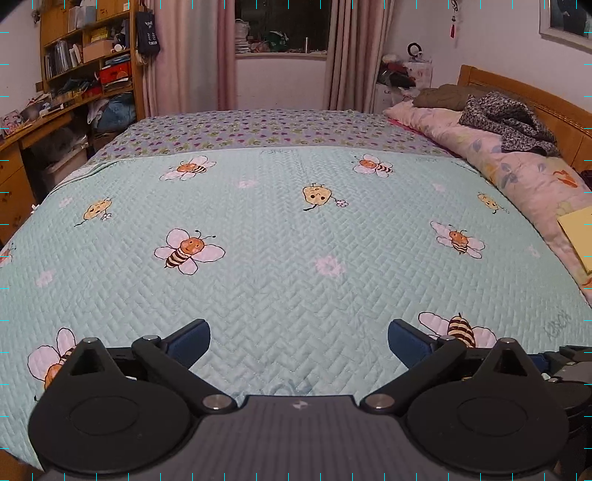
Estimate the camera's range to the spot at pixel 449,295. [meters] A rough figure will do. Roughly 0.43 meters from the viewpoint.
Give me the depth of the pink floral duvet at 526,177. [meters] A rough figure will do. Depth: 0.69 meters.
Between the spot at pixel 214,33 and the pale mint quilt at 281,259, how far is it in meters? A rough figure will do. Looks like 2.33 meters.
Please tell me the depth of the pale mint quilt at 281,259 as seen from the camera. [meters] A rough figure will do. About 0.49 meters.
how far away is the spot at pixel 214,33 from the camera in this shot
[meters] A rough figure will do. About 1.69 meters from the camera.
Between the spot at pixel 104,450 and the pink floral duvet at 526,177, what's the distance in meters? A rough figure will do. About 1.10 meters, straight-line.
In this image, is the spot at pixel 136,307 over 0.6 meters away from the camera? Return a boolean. False
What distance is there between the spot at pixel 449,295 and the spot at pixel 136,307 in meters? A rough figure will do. Best guess: 0.52 meters.
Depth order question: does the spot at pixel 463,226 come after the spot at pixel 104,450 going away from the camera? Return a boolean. True
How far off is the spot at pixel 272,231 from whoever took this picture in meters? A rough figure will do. Depth: 0.55 meters.
